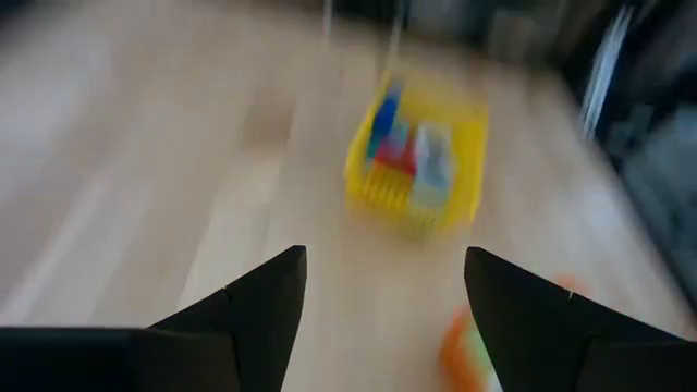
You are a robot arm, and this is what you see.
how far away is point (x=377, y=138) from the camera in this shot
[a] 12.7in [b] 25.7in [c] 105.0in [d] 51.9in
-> [a]
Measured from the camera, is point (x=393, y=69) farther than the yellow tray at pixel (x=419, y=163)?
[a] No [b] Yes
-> [b]
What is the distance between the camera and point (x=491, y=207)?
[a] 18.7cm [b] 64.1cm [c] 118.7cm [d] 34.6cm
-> [d]
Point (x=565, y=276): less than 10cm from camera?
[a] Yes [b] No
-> [b]
